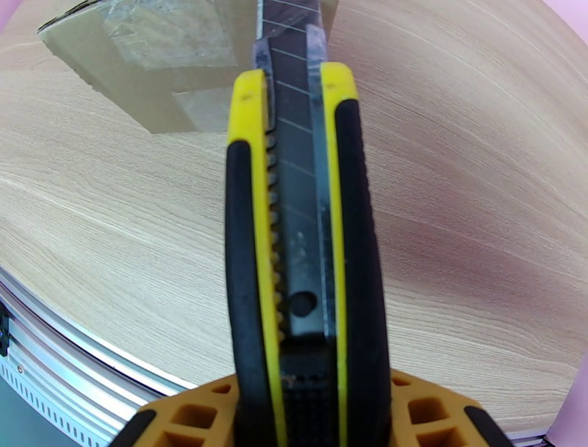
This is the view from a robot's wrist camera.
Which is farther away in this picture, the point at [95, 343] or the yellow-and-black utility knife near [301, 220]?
The farther one is the point at [95, 343].
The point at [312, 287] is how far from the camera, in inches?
2.5 inches from the camera.
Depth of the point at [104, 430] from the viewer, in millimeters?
That's 211 millimeters.
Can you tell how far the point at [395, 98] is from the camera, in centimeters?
It's about 24.5 centimeters away.
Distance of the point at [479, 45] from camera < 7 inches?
nope
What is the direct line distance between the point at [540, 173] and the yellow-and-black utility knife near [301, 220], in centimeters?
Approximately 33.5 centimeters.
